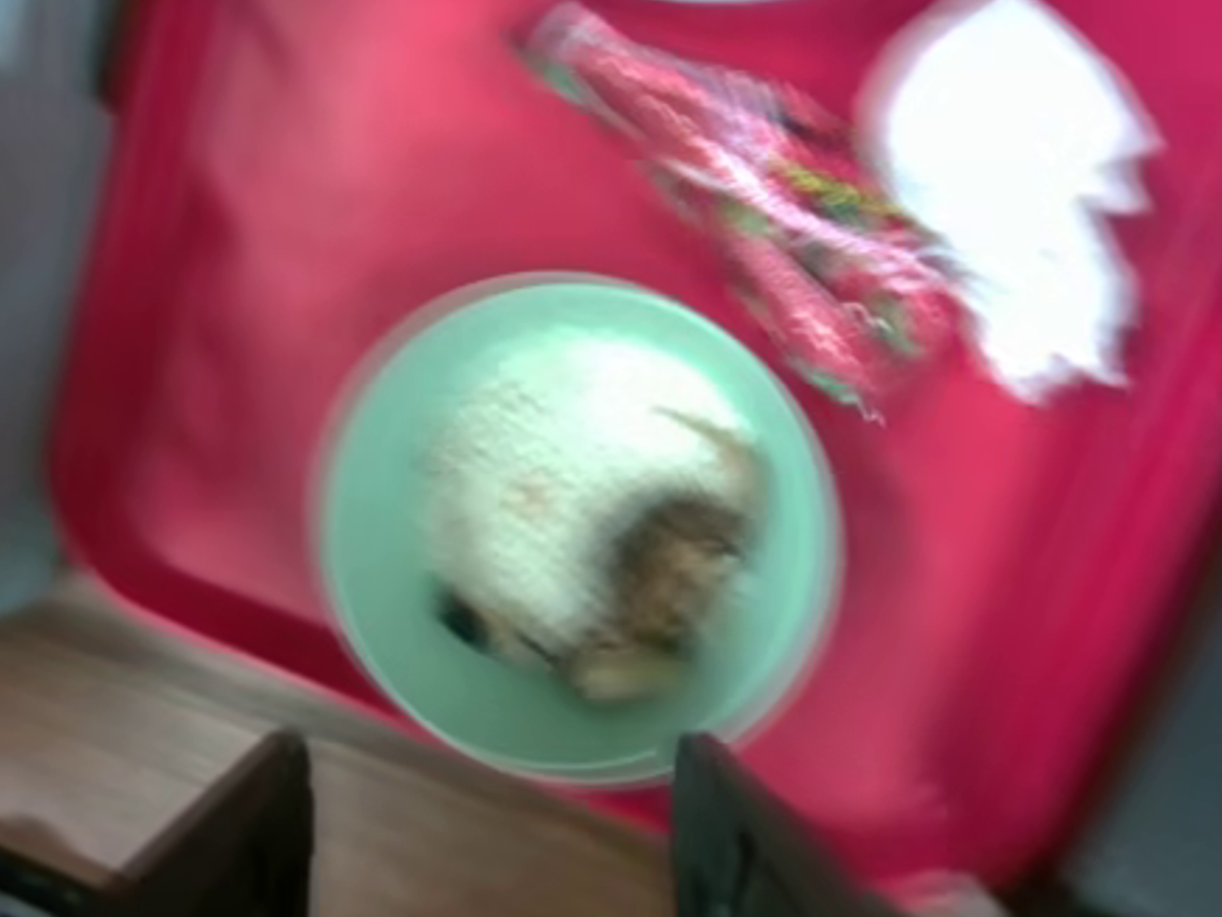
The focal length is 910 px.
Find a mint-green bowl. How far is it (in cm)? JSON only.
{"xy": [494, 708], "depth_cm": 24.2}
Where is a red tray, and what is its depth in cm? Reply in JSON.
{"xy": [351, 169], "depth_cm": 26.1}
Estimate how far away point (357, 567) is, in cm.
24.1
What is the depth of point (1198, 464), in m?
0.213
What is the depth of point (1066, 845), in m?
0.238
